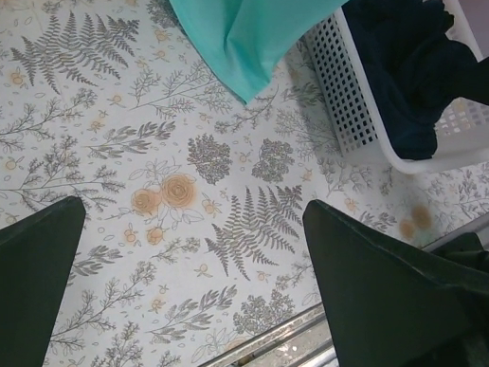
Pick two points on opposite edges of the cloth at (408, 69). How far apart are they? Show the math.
True size ≈ 12.9 cm
Edges: (369, 84), (469, 48)
Size in the image = sqrt((469 - 369)^2 + (84 - 48)^2) = 106 px
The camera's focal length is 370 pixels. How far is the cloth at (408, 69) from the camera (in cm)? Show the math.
Depth = focal length * true size / size in the image = 370 * 12.9 / 106 = 45.0 cm
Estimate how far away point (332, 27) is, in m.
0.484
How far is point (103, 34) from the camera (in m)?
0.445
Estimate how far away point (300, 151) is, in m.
0.505
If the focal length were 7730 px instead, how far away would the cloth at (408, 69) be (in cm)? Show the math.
Depth = focal length * true size / size in the image = 7730 * 12.9 / 106 = 940.7 cm
